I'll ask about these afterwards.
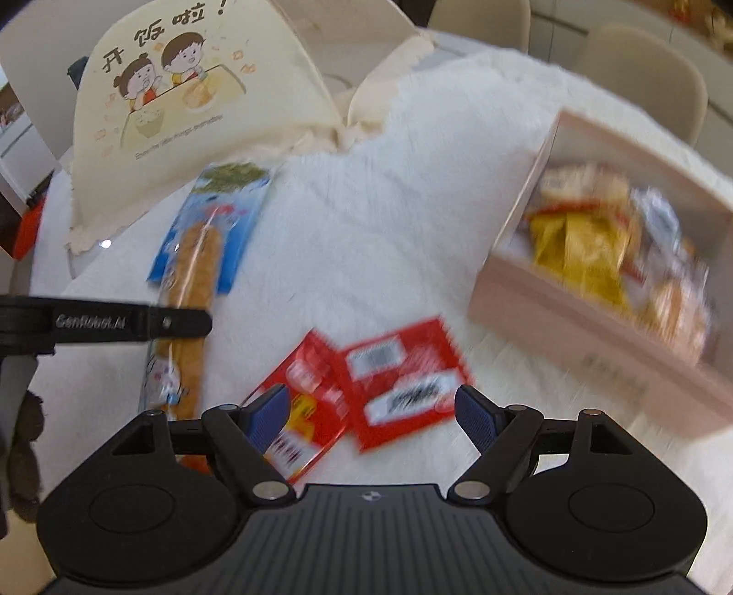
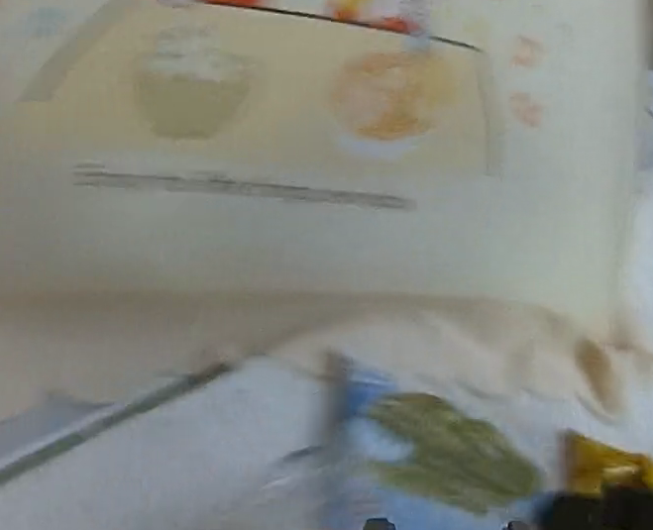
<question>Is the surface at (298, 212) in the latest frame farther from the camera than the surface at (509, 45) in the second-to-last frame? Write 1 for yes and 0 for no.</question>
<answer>0</answer>
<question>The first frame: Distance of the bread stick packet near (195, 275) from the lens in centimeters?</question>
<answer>roughly 21.4 centimeters</answer>
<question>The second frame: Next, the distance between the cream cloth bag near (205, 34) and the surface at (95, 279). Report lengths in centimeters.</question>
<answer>roughly 8.4 centimeters</answer>
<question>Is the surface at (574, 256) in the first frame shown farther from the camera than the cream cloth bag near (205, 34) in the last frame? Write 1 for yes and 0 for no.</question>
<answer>0</answer>
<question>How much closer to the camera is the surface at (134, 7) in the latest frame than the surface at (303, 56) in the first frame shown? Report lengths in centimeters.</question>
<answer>7.1 centimeters</answer>
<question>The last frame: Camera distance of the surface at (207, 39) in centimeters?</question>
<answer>roughly 22.2 centimeters</answer>
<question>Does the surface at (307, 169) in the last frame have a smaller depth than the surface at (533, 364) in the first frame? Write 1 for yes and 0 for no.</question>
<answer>0</answer>
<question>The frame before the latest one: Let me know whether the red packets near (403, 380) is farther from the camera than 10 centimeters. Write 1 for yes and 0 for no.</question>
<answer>1</answer>
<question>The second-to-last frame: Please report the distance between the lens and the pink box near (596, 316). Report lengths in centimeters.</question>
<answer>roughly 13.8 centimeters</answer>
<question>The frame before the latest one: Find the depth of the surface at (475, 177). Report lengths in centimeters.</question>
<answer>roughly 27.5 centimeters</answer>
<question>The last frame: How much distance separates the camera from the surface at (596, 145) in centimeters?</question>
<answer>roughly 29.5 centimeters</answer>
